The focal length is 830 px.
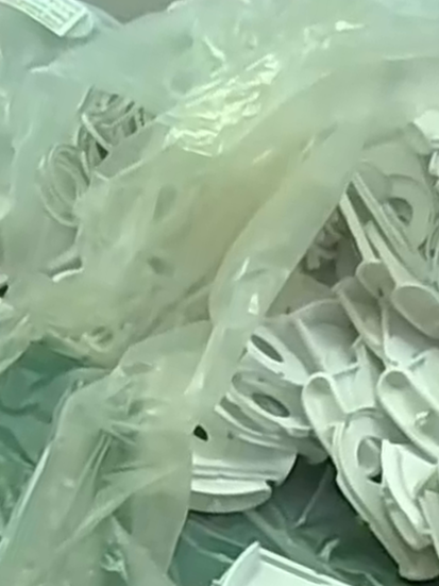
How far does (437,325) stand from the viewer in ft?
1.49

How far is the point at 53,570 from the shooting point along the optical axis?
36.4cm

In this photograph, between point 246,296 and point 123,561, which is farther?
point 246,296

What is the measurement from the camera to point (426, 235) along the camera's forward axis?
1.725ft

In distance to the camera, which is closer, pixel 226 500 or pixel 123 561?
pixel 123 561

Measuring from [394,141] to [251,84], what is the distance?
14.3 centimetres

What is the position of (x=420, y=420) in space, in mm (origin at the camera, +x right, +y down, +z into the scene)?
(98, 62, 413)

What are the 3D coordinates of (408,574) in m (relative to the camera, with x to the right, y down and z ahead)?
(0.091, 0.135, 0.406)

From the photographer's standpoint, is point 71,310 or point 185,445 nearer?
point 185,445

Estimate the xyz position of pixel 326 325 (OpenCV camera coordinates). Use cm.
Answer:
(6.3, 1.9, 49.5)

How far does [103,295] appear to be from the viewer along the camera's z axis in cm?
47.4

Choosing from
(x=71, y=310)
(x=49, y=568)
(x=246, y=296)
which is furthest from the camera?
(x=71, y=310)

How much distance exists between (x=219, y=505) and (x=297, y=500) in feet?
0.14

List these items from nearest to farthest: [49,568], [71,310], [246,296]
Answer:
[49,568] → [246,296] → [71,310]

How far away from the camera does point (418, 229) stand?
20.86 inches

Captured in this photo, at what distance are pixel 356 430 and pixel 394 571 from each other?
0.230 ft

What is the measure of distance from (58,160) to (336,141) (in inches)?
9.50

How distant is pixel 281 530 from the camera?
431 mm

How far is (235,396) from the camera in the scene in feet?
1.43

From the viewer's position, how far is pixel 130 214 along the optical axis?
1.518ft

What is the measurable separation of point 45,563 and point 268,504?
13.0 centimetres

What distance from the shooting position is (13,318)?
1.586 ft

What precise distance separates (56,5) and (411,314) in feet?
1.32
